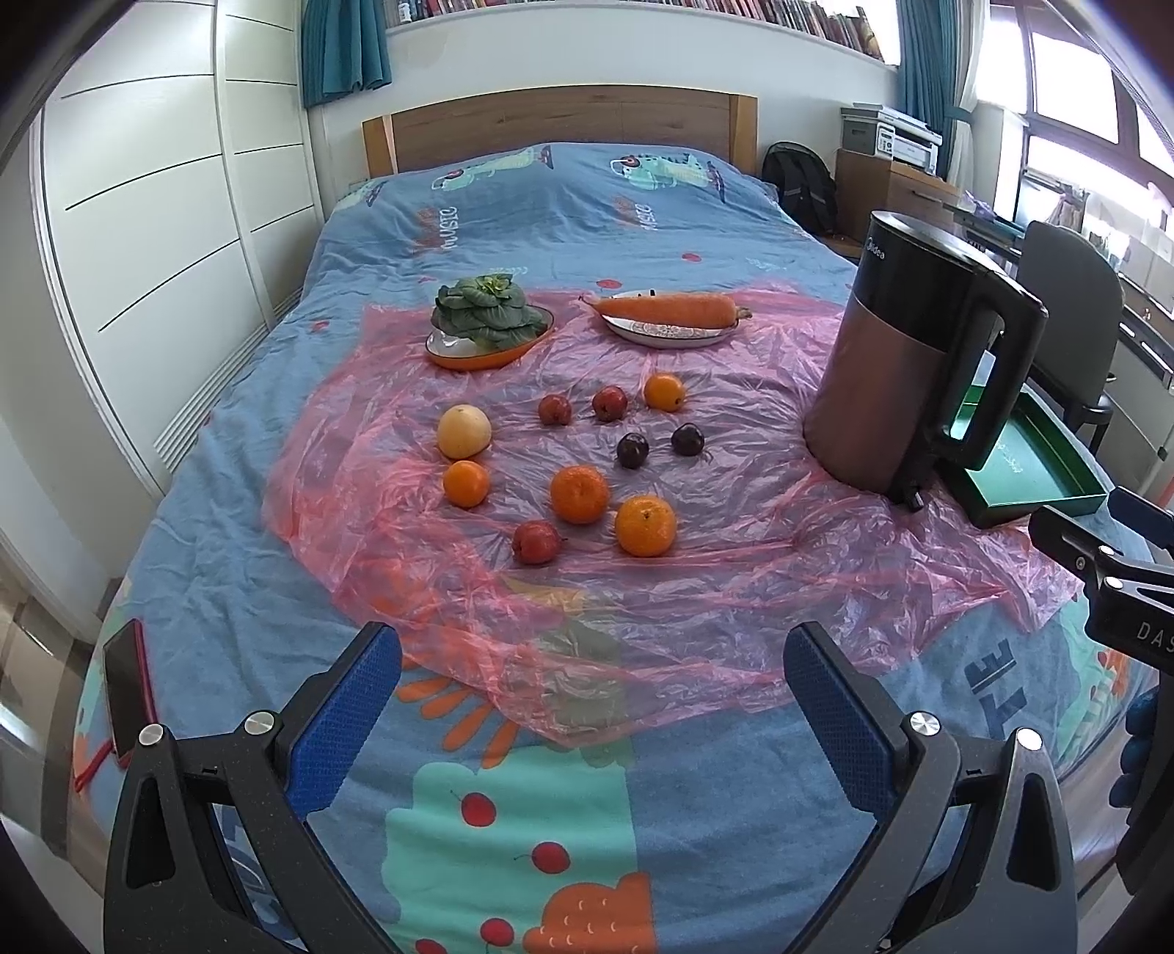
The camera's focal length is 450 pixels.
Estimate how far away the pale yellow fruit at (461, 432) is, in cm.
41.7
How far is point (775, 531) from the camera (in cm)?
32.6
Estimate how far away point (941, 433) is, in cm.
28.3
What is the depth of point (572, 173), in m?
1.013
